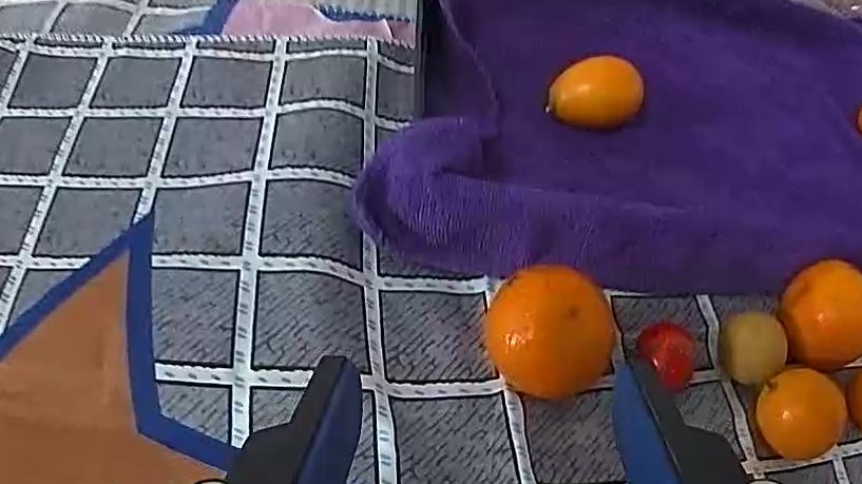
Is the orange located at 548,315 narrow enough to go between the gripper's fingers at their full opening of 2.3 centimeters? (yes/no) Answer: no
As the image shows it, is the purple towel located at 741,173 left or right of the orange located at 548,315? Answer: right
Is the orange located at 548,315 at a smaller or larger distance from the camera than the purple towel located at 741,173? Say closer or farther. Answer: closer
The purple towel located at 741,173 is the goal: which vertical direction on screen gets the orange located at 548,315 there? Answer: up
